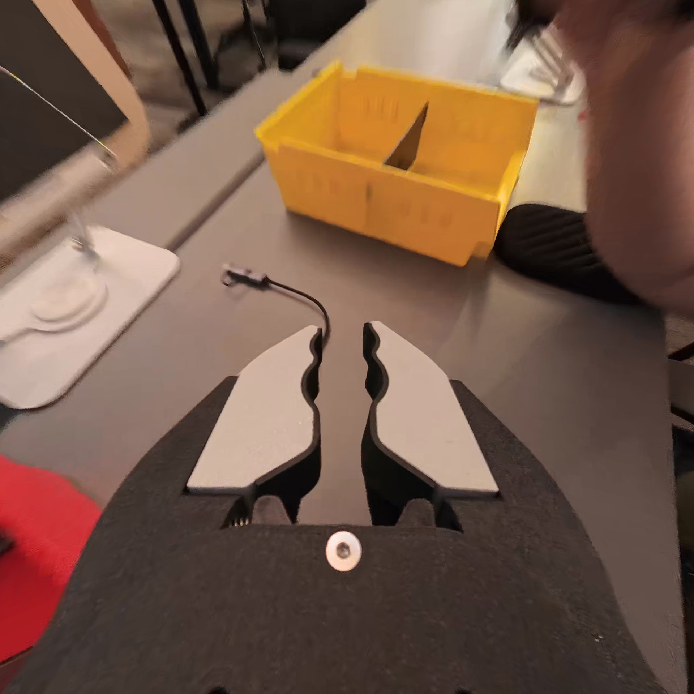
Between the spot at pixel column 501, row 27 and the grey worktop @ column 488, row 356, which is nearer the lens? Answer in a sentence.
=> The grey worktop @ column 488, row 356 and the spot at pixel column 501, row 27 differ in depth, and the closer of them is the grey worktop @ column 488, row 356.
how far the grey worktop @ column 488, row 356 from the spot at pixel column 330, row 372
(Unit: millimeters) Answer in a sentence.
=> The segment joining the grey worktop @ column 488, row 356 and the spot at pixel column 330, row 372 has a length of 168 millimeters.
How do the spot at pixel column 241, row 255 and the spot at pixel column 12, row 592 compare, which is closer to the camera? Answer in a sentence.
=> In the comparison between the spot at pixel column 241, row 255 and the spot at pixel column 12, row 592, the closer to the camera is the spot at pixel column 12, row 592.
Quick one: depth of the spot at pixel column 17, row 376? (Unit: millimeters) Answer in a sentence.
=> The spot at pixel column 17, row 376 lies at roughly 298 millimeters from the camera.
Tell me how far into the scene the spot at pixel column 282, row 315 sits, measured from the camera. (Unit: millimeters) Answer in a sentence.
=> The distance between the lens and the spot at pixel column 282, row 315 is 337 millimeters.
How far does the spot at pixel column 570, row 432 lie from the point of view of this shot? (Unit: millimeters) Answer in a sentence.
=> From the lens, the spot at pixel column 570, row 432 is about 273 millimeters away.
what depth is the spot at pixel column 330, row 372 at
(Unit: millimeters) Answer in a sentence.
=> From the look of it, the spot at pixel column 330, row 372 is 303 millimeters from the camera.
